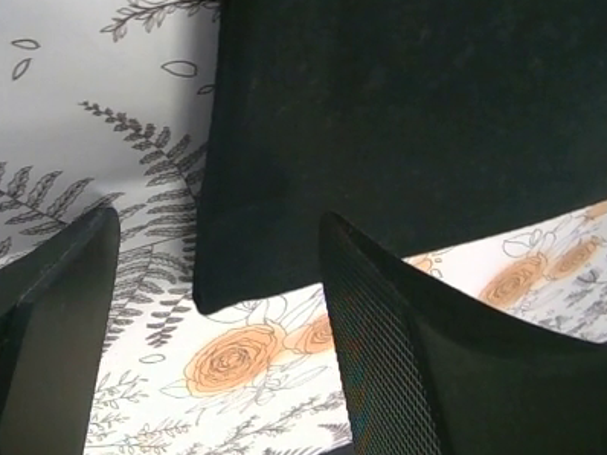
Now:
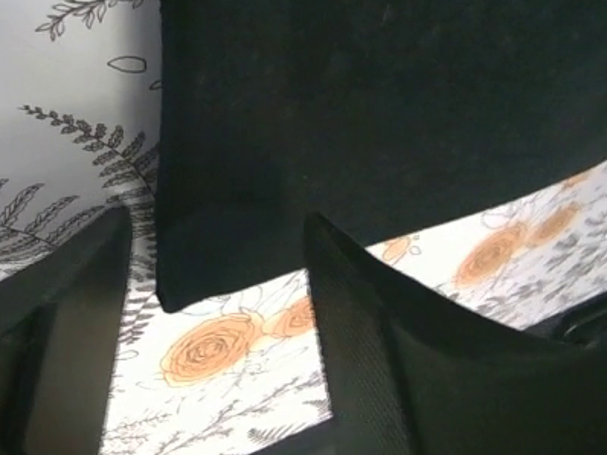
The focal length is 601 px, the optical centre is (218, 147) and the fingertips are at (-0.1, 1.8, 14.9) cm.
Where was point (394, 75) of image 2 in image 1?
[429, 92]
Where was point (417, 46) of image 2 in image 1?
[451, 65]
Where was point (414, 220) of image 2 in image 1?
[441, 237]
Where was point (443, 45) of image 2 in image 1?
[475, 65]
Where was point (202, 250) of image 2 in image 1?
[235, 254]
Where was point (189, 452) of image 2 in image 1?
out of view
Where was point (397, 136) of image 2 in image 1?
[425, 154]
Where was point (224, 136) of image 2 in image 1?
[265, 142]
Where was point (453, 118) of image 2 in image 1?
[480, 139]
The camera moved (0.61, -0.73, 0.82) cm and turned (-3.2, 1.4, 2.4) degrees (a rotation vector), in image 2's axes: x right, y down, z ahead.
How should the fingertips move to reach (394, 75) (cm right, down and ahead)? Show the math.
Match in image 1: (429, 92)
Lens distortion: small
With the camera's turn undone = (429, 92) rotated by (3.2, -1.4, -2.4) degrees = (411, 50)
Disparity in y = 50 - 75 = -25 px
Pixels from centre = 50 - 147 = -97 px
Depth = (focal length * move down - pixels from centre * move ahead) / disparity = (601 * (-0.73) - (-97) * 0.82) / (-25) = (-438.73 - (-79.54)) / (-25) = -359.19 / (-25) = 14.4 cm
Right of the camera = (x - centre x) * depth / focal length = (394 - 218) * 14.4 / 601 = 4.2 cm
Down from the camera = (y - centre y) * depth / focal length = (75 - 147) * 14.4 / 601 = -1.7 cm
From the fingertips = (right, down, depth) - fingertips = (4.2, -1.7, 14.4) - (-0.1, 1.8, 14.9) = (4.3, -3.5, -0.5) cm
Between the fingers? no
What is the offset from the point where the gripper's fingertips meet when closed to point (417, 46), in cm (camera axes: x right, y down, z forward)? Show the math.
Match in image 1: (451, 65)
Lens distortion: small
With the camera's turn undone = (451, 65) rotated by (3.2, -1.4, -2.4) degrees = (432, 22)
Disparity in y = 22 - 46 = -24 px
Pixels from centre = 22 - 147 = -125 px
Depth = (focal length * move down - pixels from centre * move ahead) / disparity = (601 * (-0.73) - (-125) * 0.82) / (-24) = (-438.73 - (-102.5)) / (-24) = -336.23 / (-24) = 14.0 cm
Right of the camera = (x - centre x) * depth / focal length = (417 - 218) * 14.0 / 601 = 4.6 cm
Down from the camera = (y - centre y) * depth / focal length = (46 - 147) * 14.0 / 601 = -2.4 cm
From the fingertips = (right, down, depth) - fingertips = (4.6, -2.4, 14.0) - (-0.1, 1.8, 14.9) = (4.7, -4.2, -0.9) cm
Between the fingers? no
